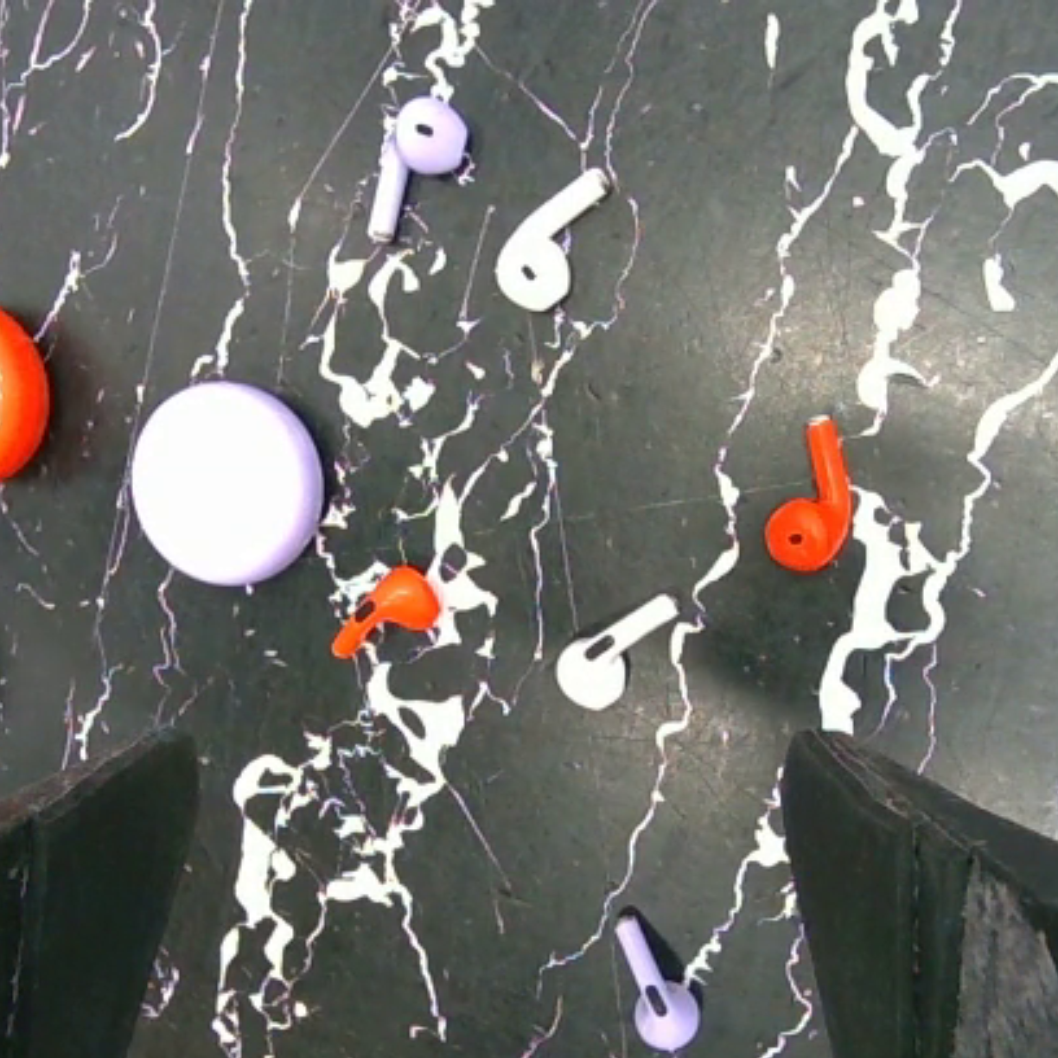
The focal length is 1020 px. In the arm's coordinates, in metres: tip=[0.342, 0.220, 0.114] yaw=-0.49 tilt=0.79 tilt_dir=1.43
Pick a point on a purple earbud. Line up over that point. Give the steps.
Purple earbud: pixel (429, 130)
Going straight down, the gripper lands at: (625, 651)
Gap right in the picture ≈ -0.046 m
Gap up in the picture ≈ 0.115 m
Picture right, in the arm's axes = (cos(yaw), sin(yaw)) = (cos(-0.49), sin(-0.49)) = (0.882, -0.471)
Picture up, in the arm's axes = (-sin(yaw), cos(yaw)) = (0.471, 0.882)
Move = gap right × picture right + gap up × picture up = -0.046 × (0.882, -0.471) + 0.115 × (0.471, 0.882) = (0.014, 0.123) m
New position = tip + move = (0.342, 0.220) + (0.014, 0.123) = (0.356, 0.343) m
Length of the move = √(0.014² + 0.123²) = 0.124 m
Lined up before moving (within 0.02 m)? 0.124 ≥ 0.02, so no
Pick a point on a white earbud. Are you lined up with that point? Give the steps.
White earbud: pixel (532, 265)
Going straight down, the gripper lands at: (625, 651)
Gap right in the picture ≈ -0.022 m
Gap up in the picture ≈ 0.086 m
Picture right, in the arm's axes = (cos(yaw), sin(yaw)) = (cos(-0.49), sin(-0.49)) = (0.882, -0.471)
Picture up, in the arm's axes = (-sin(yaw), cos(yaw)) = (0.471, 0.882)
Move = gap right × picture right + gap up × picture up = -0.022 × (0.882, -0.471) + 0.086 × (0.471, 0.882) = (0.021, 0.086) m
New position = tip + move = (0.342, 0.220) + (0.021, 0.086) = (0.363, 0.306) m
Length of the move = √(0.021² + 0.086²) = 0.089 m
Lined up (within 0.02 m)? 0.089 ≥ 0.02, so no
